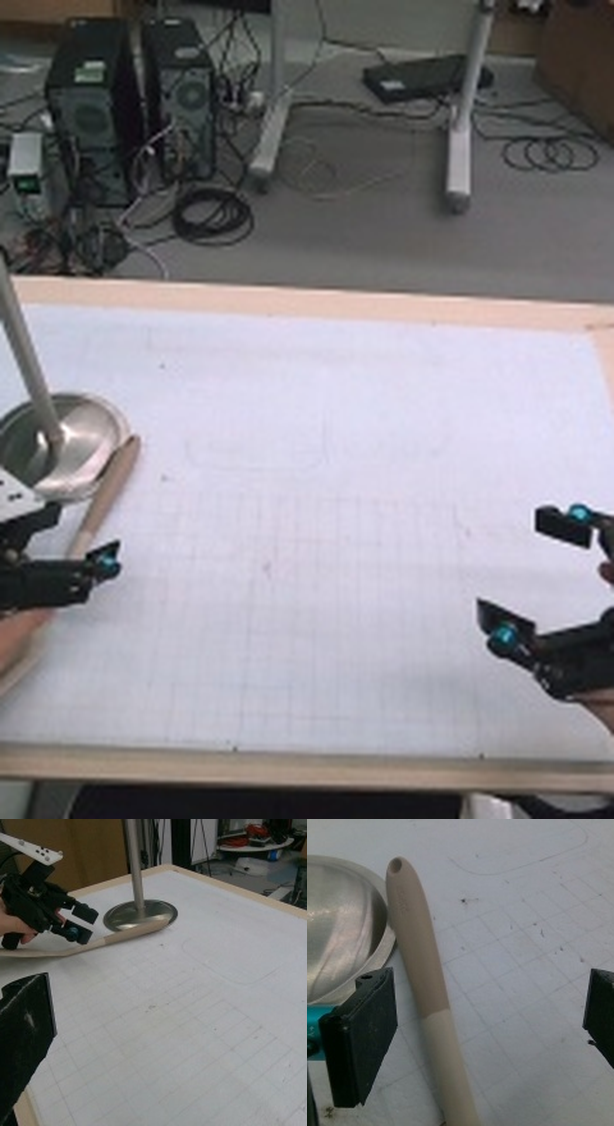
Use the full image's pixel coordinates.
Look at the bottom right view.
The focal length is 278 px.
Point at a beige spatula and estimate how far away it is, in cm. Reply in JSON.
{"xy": [423, 986], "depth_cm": 14.7}
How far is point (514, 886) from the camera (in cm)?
21.5
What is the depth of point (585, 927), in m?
0.194
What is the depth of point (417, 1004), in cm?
14.6
